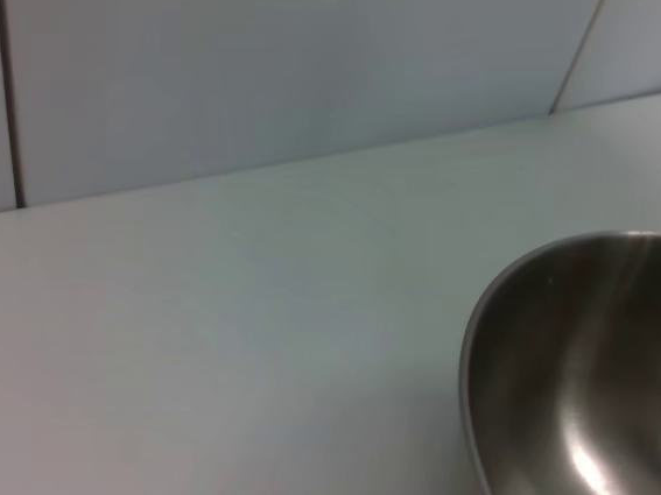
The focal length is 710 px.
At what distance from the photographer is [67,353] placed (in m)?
0.308

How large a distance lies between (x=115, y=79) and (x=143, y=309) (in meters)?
0.114

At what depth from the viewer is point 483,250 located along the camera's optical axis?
0.416 m

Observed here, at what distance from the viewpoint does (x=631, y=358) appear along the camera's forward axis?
1.051 ft

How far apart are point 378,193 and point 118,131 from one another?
0.160 m

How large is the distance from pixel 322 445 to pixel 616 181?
322mm

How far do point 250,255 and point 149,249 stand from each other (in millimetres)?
52

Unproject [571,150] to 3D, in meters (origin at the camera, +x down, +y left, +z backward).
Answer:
(-0.072, -0.179, -0.531)

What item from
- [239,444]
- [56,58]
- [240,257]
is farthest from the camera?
[240,257]

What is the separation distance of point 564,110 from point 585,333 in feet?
1.005

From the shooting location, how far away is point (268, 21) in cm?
37.1

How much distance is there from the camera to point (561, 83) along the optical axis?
54.6cm

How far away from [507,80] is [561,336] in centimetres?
25.0

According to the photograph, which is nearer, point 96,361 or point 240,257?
point 96,361

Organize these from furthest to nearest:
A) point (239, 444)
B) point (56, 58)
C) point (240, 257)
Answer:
point (240, 257) → point (56, 58) → point (239, 444)

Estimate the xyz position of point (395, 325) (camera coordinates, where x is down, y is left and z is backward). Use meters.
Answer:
(0.039, -0.033, -0.356)

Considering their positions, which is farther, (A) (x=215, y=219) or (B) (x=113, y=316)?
(A) (x=215, y=219)

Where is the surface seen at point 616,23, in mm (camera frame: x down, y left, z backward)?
(-167, -212, -535)

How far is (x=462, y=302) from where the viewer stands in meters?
0.378

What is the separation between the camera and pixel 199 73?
37.2cm

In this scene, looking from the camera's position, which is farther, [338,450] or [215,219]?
[215,219]

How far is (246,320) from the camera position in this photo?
1.118 ft

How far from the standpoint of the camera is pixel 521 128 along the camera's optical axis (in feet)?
1.780
